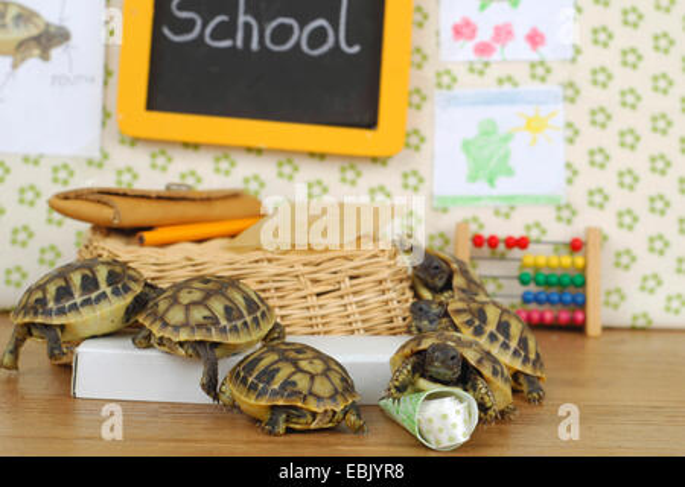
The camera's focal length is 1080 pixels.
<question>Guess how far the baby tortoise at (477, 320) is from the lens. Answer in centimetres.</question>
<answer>39.3 cm</answer>
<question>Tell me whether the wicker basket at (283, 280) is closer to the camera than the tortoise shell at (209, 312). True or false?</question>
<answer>false</answer>
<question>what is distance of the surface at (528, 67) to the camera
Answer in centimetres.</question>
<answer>51.7 cm</answer>
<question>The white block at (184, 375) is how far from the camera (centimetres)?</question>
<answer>37.0 cm</answer>
